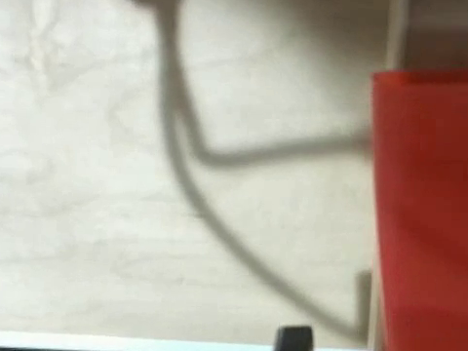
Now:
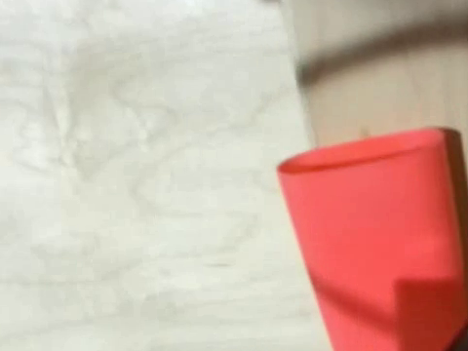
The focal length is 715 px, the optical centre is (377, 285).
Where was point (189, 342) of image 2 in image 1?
[135, 300]
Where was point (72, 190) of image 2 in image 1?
[33, 100]
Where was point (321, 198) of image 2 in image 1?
[423, 117]
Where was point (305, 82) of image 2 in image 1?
out of view
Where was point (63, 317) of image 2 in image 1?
out of view
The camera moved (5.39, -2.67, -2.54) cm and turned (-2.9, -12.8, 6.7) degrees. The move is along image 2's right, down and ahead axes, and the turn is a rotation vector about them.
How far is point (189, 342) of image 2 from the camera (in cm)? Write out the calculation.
Match in image 1: (135, 300)
Lens distortion: small
With the camera's turn undone = (135, 300) rotated by (2.9, 12.8, -6.7) degrees = (304, 282)
Shift in x = 304 − 189 = 115 px
Pixels from centre = 304 − 377 = -73 px
Depth = (focal length × move right − pixels from centre × move ahead) / shift = (715 × 5.39 − (-73) × (-2.54)) / 115 = (3853.85 − 185.42) / 115 = 3668.43 / 115 = 31.9 cm
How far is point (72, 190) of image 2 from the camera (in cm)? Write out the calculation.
Match in image 1: (33, 100)
Lens distortion: small
With the camera's turn undone = (33, 100) rotated by (2.9, 12.8, -6.7) degrees = (191, 107)
Shift in x = 191 − 72 = 119 px
Pixels from centre = 191 − 377 = -186 px
Depth = (focal length × move right − pixels from centre × move ahead) / shift = (715 × 5.39 − (-186) × (-2.54)) / 119 = (3853.85 − 472.44) / 119 = 3381.41 / 119 = 28.4 cm
